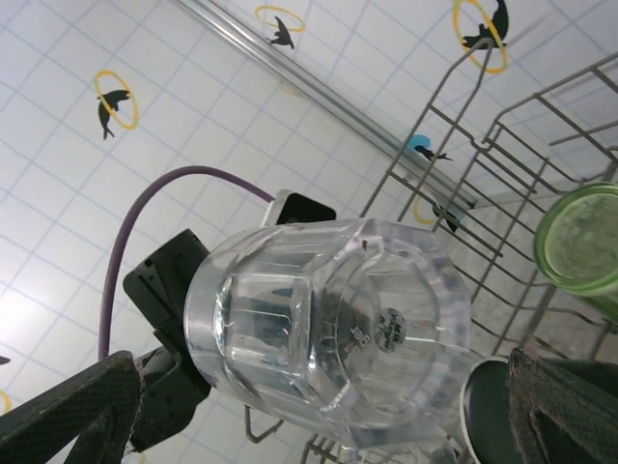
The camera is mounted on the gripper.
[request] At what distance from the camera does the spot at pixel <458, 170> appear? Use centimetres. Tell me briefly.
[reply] Its depth is about 72.0 centimeters.
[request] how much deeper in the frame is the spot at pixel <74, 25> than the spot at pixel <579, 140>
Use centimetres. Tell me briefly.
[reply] The spot at pixel <74, 25> sits 19.2 centimeters further back.
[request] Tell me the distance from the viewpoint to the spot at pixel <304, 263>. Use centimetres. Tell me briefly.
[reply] 10.8 centimeters from the camera.
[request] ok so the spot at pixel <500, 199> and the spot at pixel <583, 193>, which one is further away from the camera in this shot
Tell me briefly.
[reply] Farther: the spot at pixel <500, 199>
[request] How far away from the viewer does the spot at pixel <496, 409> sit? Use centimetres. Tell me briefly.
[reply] The spot at pixel <496, 409> sits about 24.5 centimeters away.
